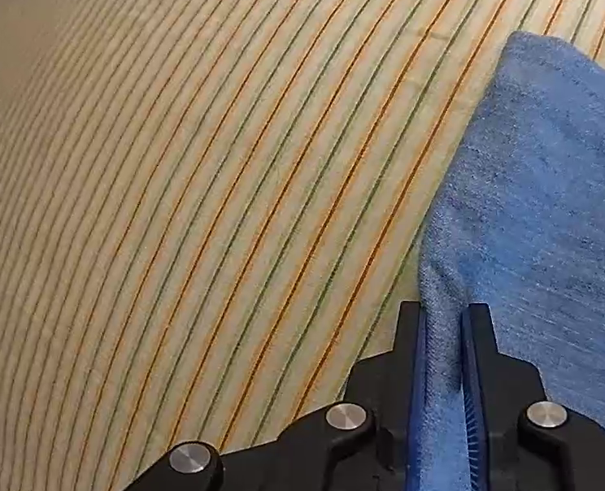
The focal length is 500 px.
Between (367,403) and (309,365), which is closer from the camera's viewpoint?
(367,403)

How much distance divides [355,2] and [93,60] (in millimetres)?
129

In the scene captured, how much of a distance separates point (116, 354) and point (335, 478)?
0.428 ft

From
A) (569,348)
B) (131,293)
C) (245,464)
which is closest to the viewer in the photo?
(245,464)

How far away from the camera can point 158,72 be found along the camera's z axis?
19.2cm

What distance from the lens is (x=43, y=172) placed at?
0.691 feet

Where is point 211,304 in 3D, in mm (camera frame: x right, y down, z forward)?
(-31, 19, 165)

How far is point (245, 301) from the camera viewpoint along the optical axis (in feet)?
0.527

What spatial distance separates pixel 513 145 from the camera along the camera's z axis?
0.402 ft

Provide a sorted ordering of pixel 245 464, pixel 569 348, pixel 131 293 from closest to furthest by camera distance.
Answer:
pixel 245 464 → pixel 569 348 → pixel 131 293

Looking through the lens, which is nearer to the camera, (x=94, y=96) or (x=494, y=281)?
(x=494, y=281)

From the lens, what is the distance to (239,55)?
0.177 meters

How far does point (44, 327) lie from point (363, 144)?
0.507 feet

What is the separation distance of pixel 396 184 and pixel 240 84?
0.229 ft

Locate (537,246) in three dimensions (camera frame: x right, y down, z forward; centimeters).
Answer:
(6.0, 0.1, 11.9)

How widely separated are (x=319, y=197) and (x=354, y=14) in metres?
0.066

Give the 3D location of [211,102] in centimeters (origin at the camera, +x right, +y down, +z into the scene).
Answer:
(-3.5, -5.1, 17.8)

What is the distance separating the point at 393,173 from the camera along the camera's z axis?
14.8 cm

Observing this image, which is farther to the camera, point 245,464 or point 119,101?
point 119,101

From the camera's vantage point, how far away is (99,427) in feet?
0.586

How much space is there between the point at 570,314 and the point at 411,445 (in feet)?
0.223

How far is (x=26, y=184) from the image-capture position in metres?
0.215

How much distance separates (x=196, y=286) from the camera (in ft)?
0.551
